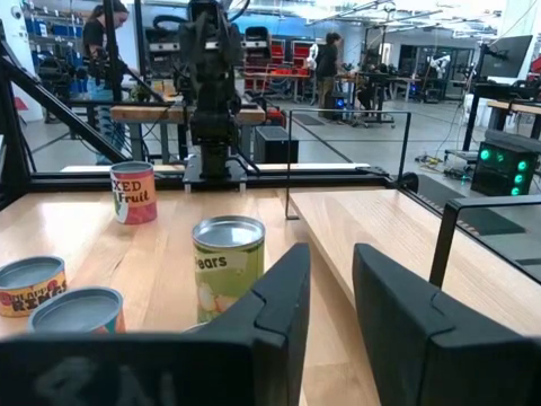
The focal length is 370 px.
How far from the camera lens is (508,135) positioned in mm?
3177

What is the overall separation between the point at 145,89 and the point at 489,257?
201.3 cm

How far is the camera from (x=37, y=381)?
0.117ft

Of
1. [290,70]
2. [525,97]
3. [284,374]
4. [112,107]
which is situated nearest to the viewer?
[284,374]

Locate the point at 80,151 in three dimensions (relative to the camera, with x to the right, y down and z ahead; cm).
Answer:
(-158.6, -43.1, 316.9)

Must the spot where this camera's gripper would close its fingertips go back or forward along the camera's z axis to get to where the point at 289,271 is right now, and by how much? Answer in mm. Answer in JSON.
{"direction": "back", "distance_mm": 25}

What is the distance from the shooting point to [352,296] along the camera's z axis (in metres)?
0.338

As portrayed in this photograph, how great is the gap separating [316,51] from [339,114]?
2.537 feet

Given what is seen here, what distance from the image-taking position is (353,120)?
443.9cm

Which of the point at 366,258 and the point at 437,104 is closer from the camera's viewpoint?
the point at 366,258

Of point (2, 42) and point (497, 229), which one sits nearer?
point (2, 42)

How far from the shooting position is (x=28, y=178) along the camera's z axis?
713 millimetres

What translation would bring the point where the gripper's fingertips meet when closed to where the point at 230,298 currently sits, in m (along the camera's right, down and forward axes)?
(-0.051, 0.061, 0.198)

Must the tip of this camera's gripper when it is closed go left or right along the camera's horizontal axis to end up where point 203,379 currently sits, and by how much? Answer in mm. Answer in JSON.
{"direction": "left", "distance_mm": 25}

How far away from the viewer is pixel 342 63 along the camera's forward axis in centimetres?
436.7

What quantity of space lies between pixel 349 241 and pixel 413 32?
4.535 meters

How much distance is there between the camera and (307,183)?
2.575 ft

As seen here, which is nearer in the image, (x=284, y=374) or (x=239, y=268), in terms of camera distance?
(x=284, y=374)

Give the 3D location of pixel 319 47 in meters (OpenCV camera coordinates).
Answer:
(0.575, -1.793, 4.168)

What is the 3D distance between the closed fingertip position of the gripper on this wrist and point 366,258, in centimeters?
1.8

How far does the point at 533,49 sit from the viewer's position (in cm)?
346.0

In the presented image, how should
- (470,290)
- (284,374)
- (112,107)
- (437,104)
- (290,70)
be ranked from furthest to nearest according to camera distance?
(437,104)
(290,70)
(112,107)
(470,290)
(284,374)

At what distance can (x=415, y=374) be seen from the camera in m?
0.065

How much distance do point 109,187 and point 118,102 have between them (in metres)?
1.440

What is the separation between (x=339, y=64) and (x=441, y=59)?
1.205 meters

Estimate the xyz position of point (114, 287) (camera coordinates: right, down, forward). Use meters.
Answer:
(-0.176, 0.095, 0.425)

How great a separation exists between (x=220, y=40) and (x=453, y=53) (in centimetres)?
455.7
